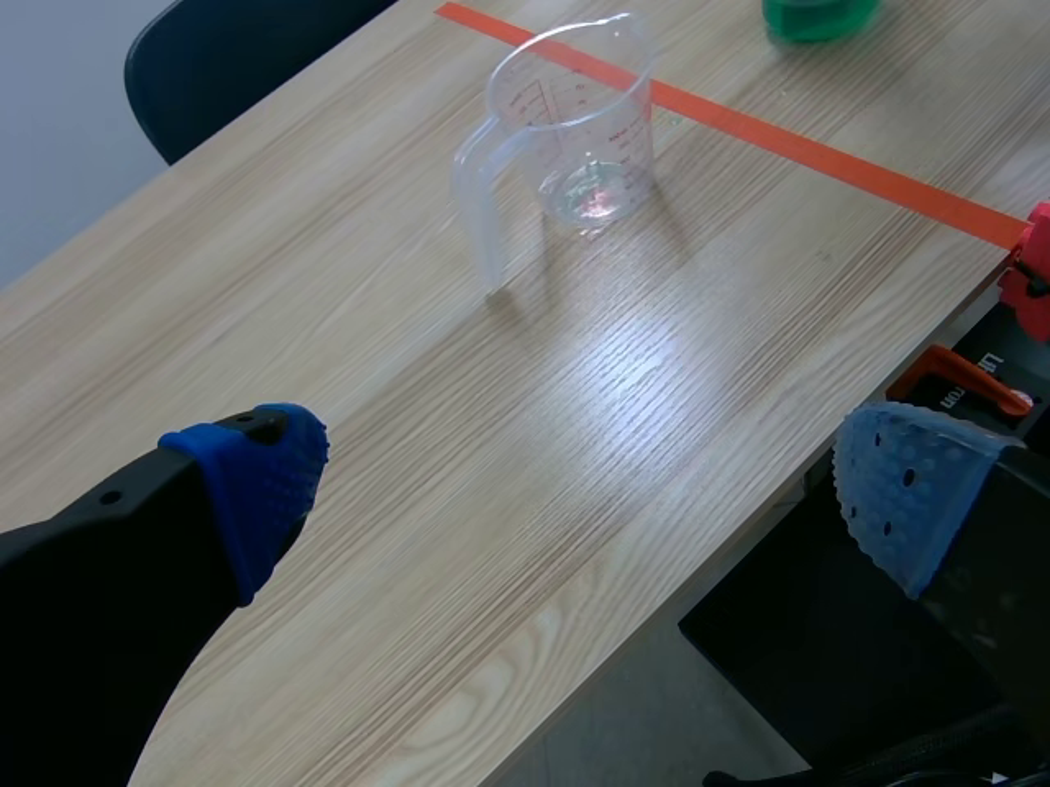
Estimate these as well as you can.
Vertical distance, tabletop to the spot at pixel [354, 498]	0.0 centimeters.
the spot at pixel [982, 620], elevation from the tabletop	18.3 centimeters.
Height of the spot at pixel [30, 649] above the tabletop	23.4 centimeters.
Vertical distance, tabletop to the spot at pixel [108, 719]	22.1 centimeters.
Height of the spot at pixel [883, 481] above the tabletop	17.9 centimeters.
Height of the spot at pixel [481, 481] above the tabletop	0.0 centimeters.
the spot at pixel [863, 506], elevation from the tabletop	17.4 centimeters.
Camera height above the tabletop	28.1 centimeters.
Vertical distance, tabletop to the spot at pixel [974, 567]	18.6 centimeters.
